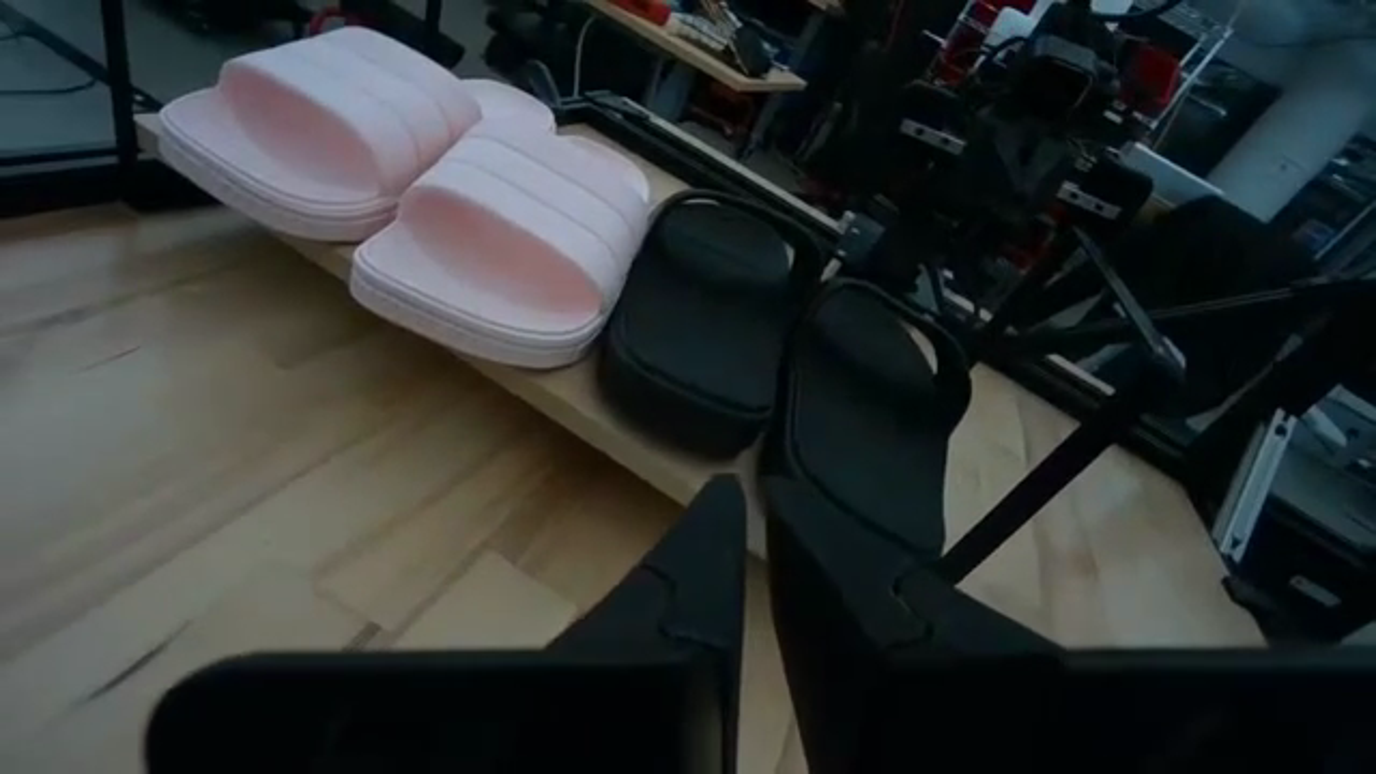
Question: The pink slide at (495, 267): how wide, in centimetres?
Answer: ~9.7 centimetres

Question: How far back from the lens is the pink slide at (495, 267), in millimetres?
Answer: ~290 millimetres

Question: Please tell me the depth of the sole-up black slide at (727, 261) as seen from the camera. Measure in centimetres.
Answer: ~39.7 centimetres

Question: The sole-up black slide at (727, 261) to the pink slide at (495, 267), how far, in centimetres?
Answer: ~14.9 centimetres

